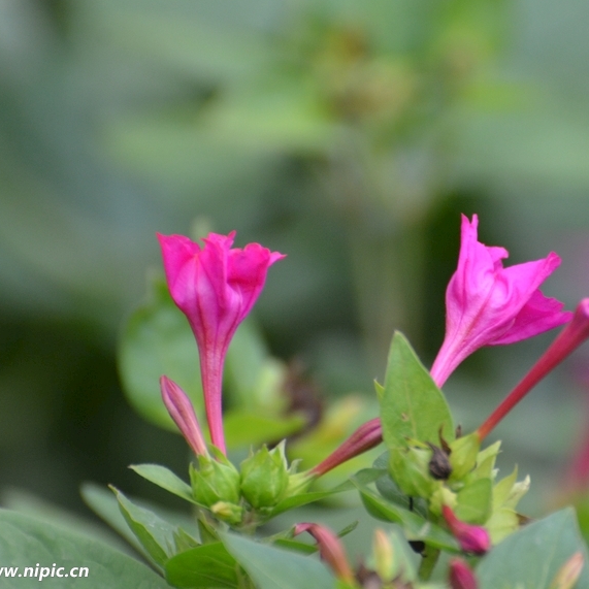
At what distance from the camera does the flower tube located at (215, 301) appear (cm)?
26cm

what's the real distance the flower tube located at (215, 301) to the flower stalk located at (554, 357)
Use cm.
6cm

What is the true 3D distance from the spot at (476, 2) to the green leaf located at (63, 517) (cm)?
21cm

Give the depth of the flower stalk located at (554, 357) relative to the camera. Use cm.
26cm

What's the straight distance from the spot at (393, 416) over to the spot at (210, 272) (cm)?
4cm

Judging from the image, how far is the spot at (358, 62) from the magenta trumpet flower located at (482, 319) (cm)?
22cm

